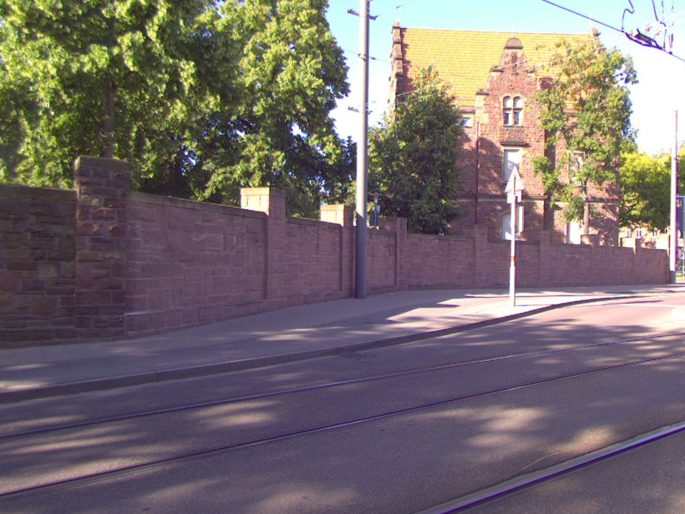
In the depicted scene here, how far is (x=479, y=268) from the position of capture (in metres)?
24.3

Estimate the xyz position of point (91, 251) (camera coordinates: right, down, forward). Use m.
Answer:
(-3.88, -0.07, 9.00)

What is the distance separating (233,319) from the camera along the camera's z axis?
438 inches

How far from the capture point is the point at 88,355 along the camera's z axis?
7800 millimetres

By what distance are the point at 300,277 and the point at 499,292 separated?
28.6 ft

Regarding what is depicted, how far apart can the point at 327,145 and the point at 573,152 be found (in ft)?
54.2

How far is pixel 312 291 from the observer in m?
15.1

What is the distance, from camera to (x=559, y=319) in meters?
13.2

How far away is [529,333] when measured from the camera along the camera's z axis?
1094cm

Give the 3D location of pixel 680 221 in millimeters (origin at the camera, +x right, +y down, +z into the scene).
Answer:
(25672, -2617, 42064)

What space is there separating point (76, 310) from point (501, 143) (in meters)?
38.9

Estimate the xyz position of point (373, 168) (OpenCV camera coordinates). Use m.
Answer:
(1.46, -3.99, 26.40)

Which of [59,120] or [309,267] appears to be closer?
[309,267]

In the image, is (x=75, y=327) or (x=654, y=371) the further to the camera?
(x=75, y=327)

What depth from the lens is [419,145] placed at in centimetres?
2545

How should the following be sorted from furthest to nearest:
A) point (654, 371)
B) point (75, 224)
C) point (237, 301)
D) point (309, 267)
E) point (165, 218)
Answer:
point (309, 267) > point (237, 301) > point (165, 218) > point (75, 224) > point (654, 371)

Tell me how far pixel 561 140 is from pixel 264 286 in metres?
37.1

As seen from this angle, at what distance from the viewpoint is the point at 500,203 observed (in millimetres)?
43028

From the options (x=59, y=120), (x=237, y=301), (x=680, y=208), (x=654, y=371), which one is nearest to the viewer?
(x=654, y=371)

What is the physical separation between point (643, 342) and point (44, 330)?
32.9ft

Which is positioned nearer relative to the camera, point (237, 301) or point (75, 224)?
point (75, 224)

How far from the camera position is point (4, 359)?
7.38 m

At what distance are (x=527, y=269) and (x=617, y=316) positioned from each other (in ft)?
42.1
